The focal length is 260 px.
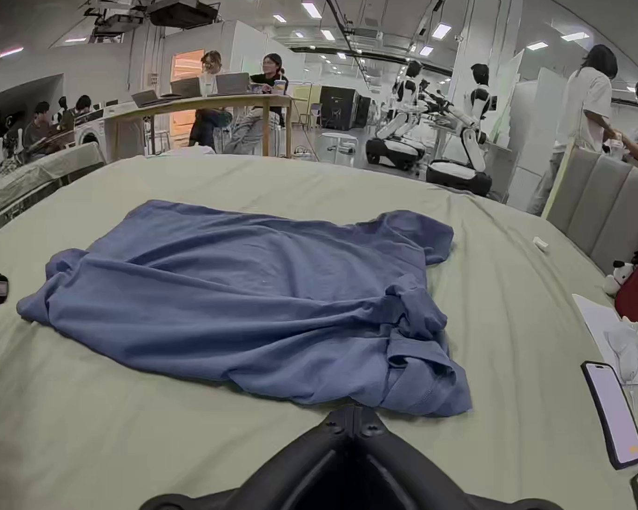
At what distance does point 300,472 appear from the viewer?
0.060 metres

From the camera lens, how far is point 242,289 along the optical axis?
29.7cm

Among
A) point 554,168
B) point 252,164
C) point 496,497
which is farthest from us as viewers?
point 554,168

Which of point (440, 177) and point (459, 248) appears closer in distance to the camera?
point (459, 248)

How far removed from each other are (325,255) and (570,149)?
1.073 m

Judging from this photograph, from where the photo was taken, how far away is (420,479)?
5.1 cm

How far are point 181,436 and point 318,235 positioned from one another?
0.328m

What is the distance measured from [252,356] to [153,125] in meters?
3.102

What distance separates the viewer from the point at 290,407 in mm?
183

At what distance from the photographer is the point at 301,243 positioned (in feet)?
1.286

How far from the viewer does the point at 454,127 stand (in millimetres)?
2936

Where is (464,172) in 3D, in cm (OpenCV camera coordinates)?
(146.0, -90.1, 238.9)

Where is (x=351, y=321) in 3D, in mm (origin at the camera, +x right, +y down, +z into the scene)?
(28, 59, 230)

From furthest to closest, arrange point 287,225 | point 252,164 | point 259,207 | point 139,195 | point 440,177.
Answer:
point 440,177
point 252,164
point 139,195
point 259,207
point 287,225

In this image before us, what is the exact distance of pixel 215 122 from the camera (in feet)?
7.960

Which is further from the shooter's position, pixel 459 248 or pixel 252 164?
pixel 252 164

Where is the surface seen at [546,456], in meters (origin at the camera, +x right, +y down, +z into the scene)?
(0.196, 0.173, 0.123)

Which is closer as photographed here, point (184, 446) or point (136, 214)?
point (184, 446)

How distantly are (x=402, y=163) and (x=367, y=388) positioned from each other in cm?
357.1

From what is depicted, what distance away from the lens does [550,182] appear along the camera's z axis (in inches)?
47.37

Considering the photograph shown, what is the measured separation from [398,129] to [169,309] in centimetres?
374.1

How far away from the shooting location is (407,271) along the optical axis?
0.334 metres

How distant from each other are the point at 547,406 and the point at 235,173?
850 millimetres
